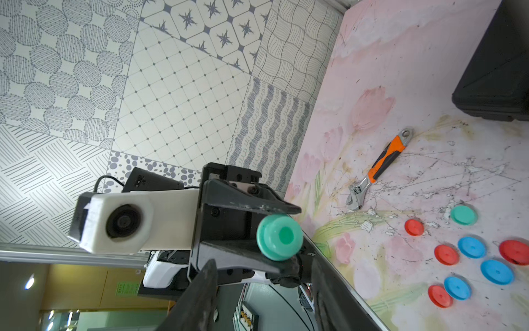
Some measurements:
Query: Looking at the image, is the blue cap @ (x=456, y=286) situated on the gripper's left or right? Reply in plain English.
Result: Relative to the end effector, the blue cap @ (x=456, y=286) falls on the right.
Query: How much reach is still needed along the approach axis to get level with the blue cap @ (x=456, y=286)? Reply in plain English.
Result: Only counting the approach direction, the blue cap @ (x=456, y=286) is forward of the fingertip plane by 10 centimeters.
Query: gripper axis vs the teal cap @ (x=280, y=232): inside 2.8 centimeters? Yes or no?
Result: Yes
